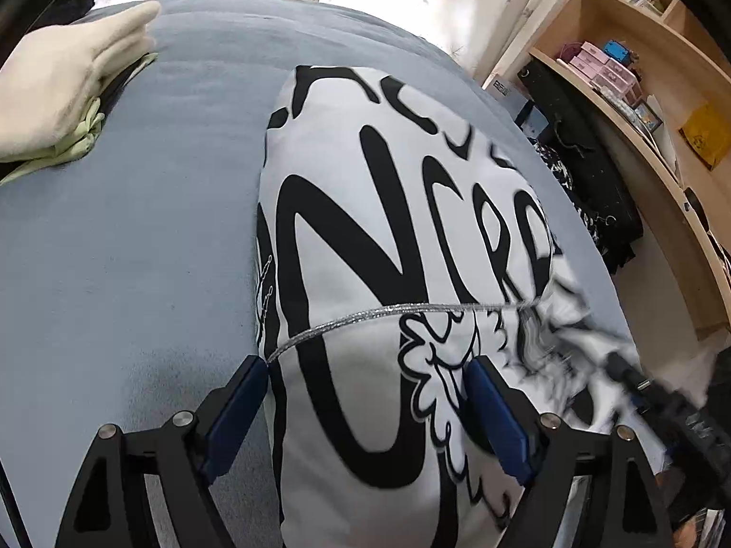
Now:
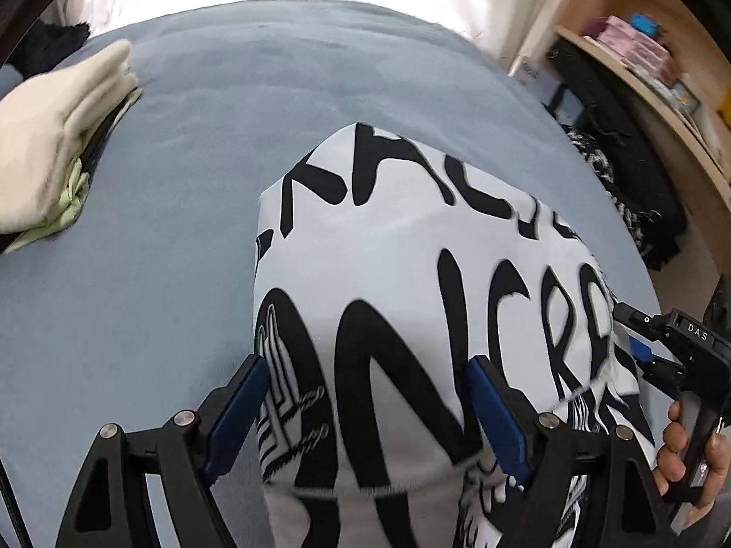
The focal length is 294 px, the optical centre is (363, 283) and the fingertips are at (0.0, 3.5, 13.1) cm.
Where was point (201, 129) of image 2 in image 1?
[216, 91]
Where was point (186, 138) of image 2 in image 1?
[203, 96]
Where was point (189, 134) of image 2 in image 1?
[205, 93]
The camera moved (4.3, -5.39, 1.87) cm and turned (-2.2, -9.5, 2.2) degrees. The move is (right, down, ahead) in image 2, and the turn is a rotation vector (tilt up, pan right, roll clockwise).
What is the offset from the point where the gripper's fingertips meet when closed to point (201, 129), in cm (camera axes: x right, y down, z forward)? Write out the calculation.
Match in image 1: (216, 91)
Lens distortion: noticeable, but triangulation still works here
Corrected for the turn = (216, 91) rotated by (2.2, 9.5, -2.2) degrees = (263, 93)
Shift in x = 263 - 201 = 62 px
Pixels from centre = 263 - 363 = -100 px
Depth = (focal length * move right - pixels from centre * move ahead) / shift = (294 * 4.3 - (-100) * 1.87) / 62 = (1264.2 - (-187)) / 62 = 1451.2 / 62 = 23.4 cm
Right of the camera: about -16.5 cm
Down from the camera: about -15.6 cm
Offset = (right, down, depth) - fingertips = (-16.5, -15.6, 23.4) - (0.0, 3.5, 13.1) = (-16.5, -19.1, 10.3) cm
Between the fingers? no
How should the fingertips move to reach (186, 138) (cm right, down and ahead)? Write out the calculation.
Match in image 1: (203, 96)
Lens distortion: noticeable, but triangulation still works here
Corrected for the turn = (203, 96) rotated by (2.2, 9.5, -2.2) degrees = (252, 100)
Shift in x = 252 - 186 = 66 px
Pixels from centre = 252 - 363 = -111 px
Depth = (focal length * move right - pixels from centre * move ahead) / shift = (294 * 4.3 - (-111) * 1.87) / 66 = (1264.2 - (-207.57)) / 66 = 1471.77 / 66 = 22.3 cm
Right of the camera: about -17.3 cm
Down from the camera: about -14.1 cm
Offset = (right, down, depth) - fingertips = (-17.3, -14.1, 22.3) - (0.0, 3.5, 13.1) = (-17.3, -17.6, 9.2) cm
Between the fingers? no
